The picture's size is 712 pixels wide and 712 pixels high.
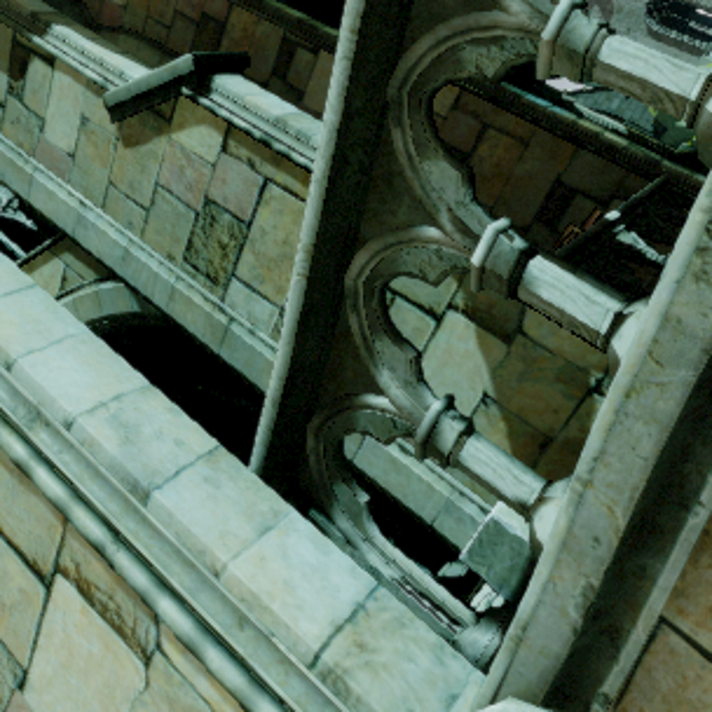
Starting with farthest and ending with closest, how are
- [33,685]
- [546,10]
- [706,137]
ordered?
[33,685] > [546,10] > [706,137]

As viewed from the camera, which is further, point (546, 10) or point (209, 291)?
point (209, 291)

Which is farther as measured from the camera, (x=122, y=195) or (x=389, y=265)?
(x=122, y=195)

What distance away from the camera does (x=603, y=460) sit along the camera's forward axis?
222cm

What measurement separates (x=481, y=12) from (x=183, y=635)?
2.33 m

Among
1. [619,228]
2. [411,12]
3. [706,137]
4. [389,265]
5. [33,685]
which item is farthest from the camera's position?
[619,228]

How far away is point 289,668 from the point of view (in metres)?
2.74

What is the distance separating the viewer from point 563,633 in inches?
97.0

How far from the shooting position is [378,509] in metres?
13.0

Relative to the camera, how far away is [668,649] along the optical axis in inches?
100

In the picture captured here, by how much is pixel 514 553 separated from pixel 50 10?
8173 millimetres

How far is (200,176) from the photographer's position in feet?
24.6

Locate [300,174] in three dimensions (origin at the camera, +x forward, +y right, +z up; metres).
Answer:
(6.90, -0.54, 1.71)

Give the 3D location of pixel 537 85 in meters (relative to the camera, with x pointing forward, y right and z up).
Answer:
(23.78, 5.43, 8.43)

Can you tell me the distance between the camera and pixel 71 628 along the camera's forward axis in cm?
330

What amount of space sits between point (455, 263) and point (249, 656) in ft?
5.11

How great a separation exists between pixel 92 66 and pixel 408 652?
7.24 meters

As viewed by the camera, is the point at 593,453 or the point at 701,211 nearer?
the point at 701,211

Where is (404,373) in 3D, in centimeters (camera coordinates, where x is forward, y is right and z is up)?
(294, 16, -5)

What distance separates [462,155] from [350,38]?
1012 centimetres

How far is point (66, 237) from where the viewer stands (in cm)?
891

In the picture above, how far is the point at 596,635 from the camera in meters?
2.50

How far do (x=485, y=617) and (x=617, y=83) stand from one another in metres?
2.03
